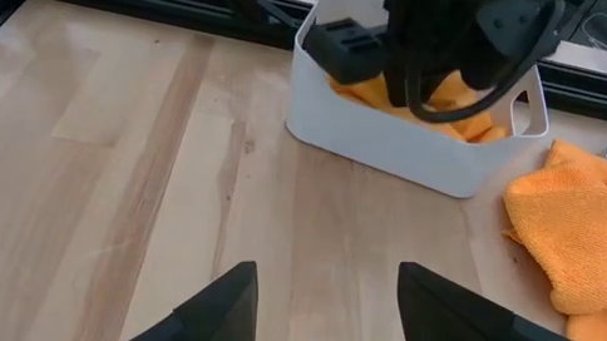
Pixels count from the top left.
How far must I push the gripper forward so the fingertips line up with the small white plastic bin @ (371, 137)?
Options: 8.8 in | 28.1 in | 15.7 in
8.8 in
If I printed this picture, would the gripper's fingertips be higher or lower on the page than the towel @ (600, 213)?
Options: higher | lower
lower
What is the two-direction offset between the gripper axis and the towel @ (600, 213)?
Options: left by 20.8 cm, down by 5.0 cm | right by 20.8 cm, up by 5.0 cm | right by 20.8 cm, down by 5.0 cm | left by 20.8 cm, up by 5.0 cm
right by 20.8 cm, down by 5.0 cm
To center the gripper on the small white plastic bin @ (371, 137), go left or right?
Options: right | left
right
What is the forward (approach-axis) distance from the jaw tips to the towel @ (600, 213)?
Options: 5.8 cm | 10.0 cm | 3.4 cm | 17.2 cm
17.2 cm
